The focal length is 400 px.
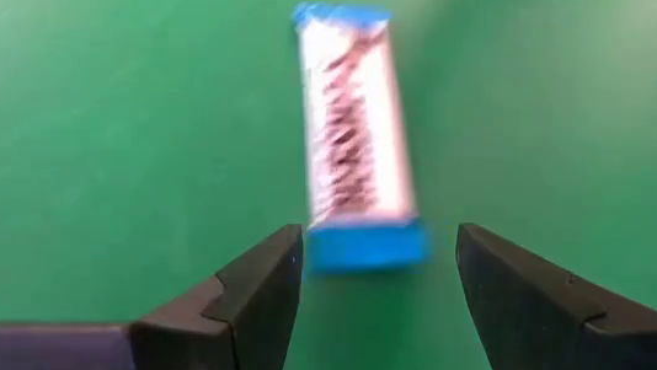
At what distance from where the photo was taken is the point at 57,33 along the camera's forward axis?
12.9 centimetres

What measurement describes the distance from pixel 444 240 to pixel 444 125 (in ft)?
0.14

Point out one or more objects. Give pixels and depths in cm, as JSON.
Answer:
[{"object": "slim white-and-blue bar", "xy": [357, 134], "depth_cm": 13.1}, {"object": "green worktop", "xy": [100, 110], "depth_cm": 12.4}]

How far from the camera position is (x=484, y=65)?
157 mm

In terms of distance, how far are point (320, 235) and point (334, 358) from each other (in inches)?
1.38

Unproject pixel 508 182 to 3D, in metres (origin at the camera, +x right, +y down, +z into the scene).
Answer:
(0.066, -0.001, 0.143)

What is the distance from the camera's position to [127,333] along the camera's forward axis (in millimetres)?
36

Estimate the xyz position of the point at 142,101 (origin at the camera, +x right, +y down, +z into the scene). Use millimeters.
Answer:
(-58, -26, 127)

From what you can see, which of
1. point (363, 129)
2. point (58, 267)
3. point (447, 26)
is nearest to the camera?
point (58, 267)

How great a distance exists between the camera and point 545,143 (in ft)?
0.50

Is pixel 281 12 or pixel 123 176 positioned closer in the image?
pixel 123 176

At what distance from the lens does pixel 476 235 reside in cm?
9.5

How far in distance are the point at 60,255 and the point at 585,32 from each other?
220 mm

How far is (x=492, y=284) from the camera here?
0.08 metres

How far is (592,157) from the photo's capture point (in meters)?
0.15

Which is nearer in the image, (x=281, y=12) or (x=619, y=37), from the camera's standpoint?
(x=281, y=12)

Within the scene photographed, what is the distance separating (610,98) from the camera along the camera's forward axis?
16.5 centimetres

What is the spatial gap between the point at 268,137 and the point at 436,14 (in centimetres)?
9.0
